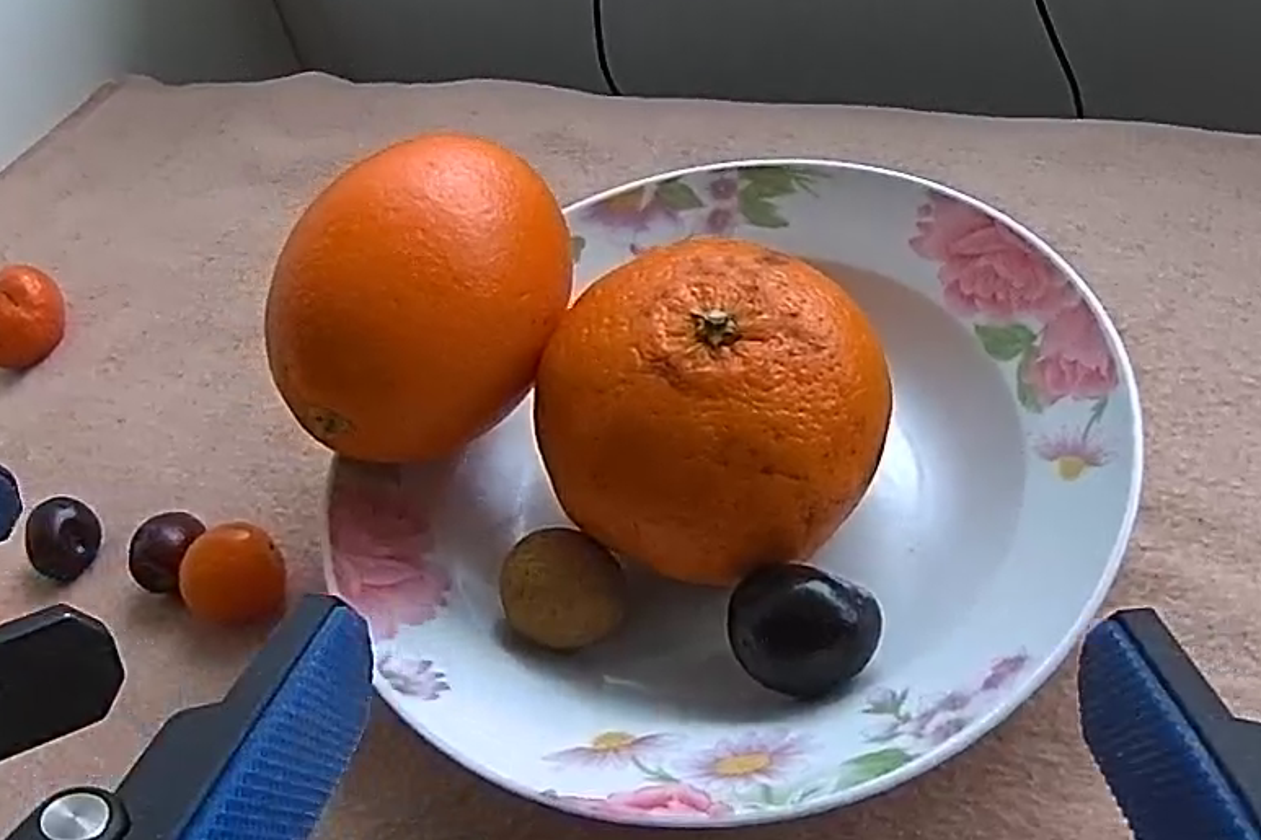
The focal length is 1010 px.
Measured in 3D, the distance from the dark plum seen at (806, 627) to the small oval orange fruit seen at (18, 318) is 32.2 cm.
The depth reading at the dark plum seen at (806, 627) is 17.6 cm.
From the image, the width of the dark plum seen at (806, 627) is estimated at 2.8 cm.
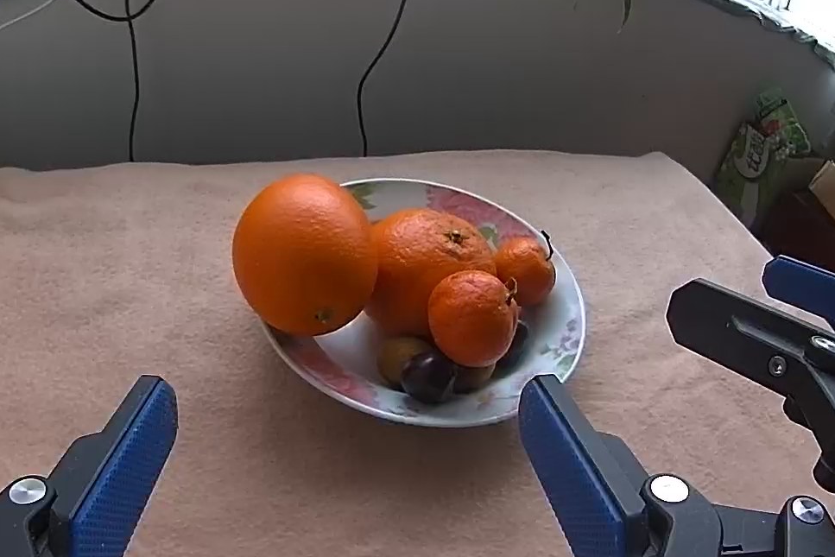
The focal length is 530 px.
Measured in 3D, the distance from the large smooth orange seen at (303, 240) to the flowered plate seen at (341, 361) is 7.0 cm.
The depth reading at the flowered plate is 25.1 cm.
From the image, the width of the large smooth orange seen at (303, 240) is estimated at 6.0 cm.
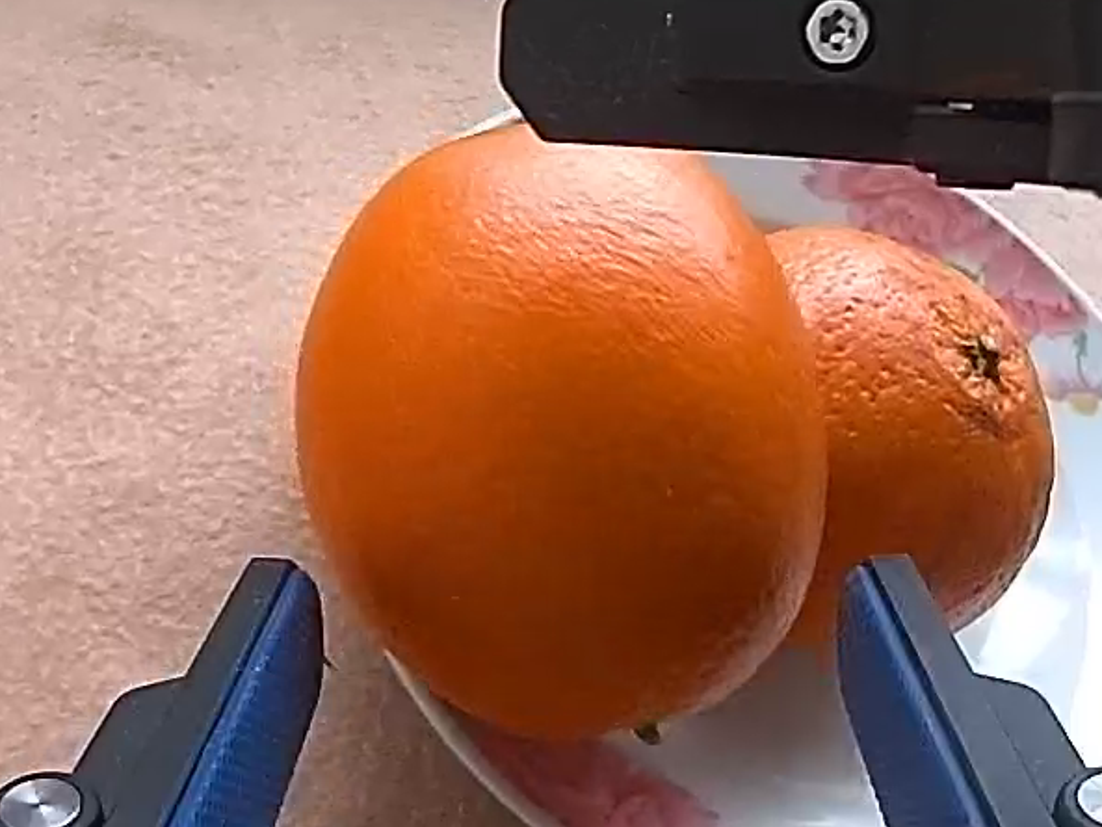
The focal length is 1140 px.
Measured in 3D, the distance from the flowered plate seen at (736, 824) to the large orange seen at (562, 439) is 7.9 cm.
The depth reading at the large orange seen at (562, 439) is 11.7 cm.
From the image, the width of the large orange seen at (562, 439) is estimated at 6.2 cm.
